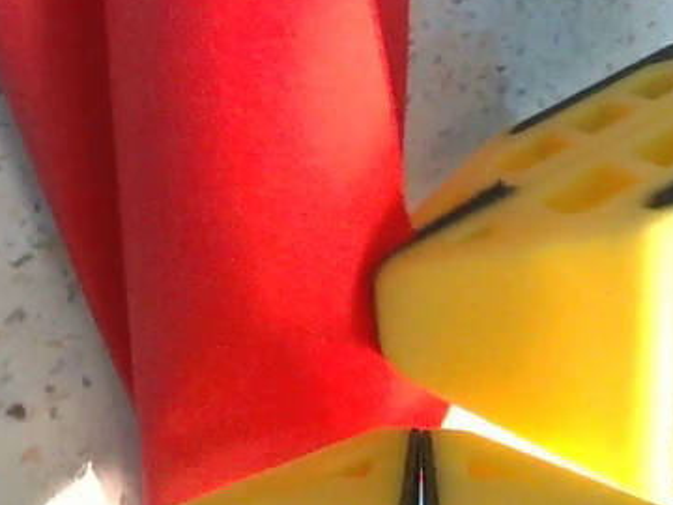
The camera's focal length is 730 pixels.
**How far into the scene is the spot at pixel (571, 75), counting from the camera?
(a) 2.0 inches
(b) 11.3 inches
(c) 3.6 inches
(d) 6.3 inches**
(d) 6.3 inches

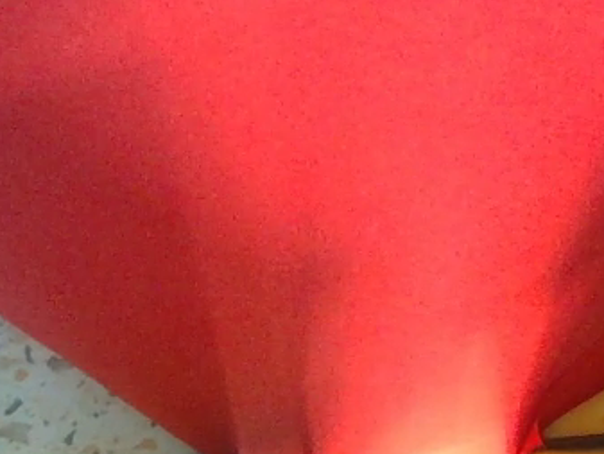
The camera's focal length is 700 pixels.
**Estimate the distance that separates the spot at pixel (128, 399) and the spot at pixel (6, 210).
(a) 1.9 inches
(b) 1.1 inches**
(b) 1.1 inches

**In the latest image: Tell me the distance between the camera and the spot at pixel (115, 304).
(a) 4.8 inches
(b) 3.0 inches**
(b) 3.0 inches

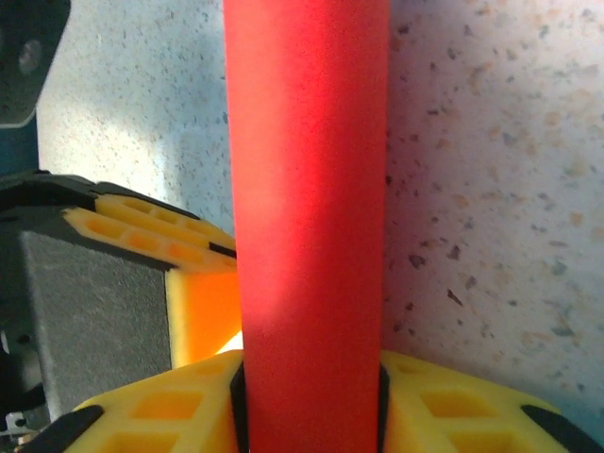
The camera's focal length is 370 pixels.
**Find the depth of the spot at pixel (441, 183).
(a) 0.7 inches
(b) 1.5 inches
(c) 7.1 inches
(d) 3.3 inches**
(d) 3.3 inches

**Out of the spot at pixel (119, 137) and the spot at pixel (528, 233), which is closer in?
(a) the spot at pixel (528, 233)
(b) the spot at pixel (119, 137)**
(a) the spot at pixel (528, 233)

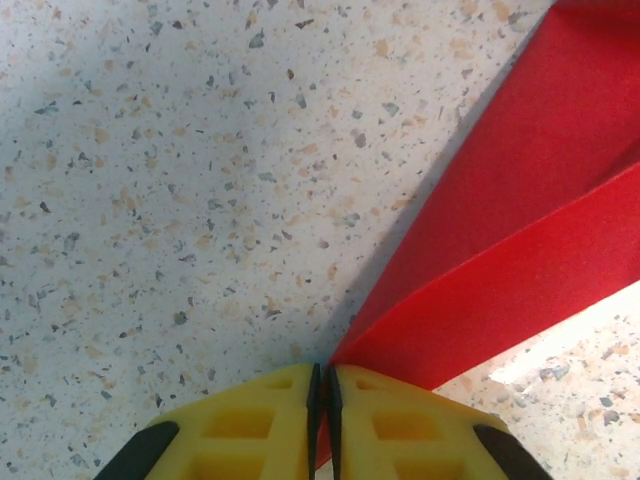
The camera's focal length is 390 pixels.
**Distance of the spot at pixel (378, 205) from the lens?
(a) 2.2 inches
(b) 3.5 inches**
(b) 3.5 inches

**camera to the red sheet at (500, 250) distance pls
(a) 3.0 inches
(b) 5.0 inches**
(a) 3.0 inches

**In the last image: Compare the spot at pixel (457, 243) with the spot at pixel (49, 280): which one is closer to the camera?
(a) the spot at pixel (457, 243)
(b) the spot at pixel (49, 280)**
(a) the spot at pixel (457, 243)

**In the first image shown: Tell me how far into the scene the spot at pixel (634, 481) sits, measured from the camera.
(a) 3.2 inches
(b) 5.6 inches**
(a) 3.2 inches

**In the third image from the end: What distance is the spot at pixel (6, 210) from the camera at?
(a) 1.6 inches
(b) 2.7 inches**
(b) 2.7 inches

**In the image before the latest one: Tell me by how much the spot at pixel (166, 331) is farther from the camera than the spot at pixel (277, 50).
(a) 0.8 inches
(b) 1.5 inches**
(b) 1.5 inches

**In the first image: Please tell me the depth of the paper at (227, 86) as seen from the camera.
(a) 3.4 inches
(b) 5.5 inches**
(a) 3.4 inches

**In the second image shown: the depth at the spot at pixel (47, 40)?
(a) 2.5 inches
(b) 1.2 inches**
(a) 2.5 inches

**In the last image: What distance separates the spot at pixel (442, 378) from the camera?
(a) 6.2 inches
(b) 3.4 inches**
(b) 3.4 inches

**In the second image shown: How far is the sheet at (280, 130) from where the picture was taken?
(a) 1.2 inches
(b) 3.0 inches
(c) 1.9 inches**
(b) 3.0 inches

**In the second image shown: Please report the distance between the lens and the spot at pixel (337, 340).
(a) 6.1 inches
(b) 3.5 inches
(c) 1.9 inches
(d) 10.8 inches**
(b) 3.5 inches

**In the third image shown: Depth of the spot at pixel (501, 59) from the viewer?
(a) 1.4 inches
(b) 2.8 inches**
(b) 2.8 inches

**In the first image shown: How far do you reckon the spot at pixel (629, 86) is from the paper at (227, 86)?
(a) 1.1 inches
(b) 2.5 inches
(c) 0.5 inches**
(b) 2.5 inches

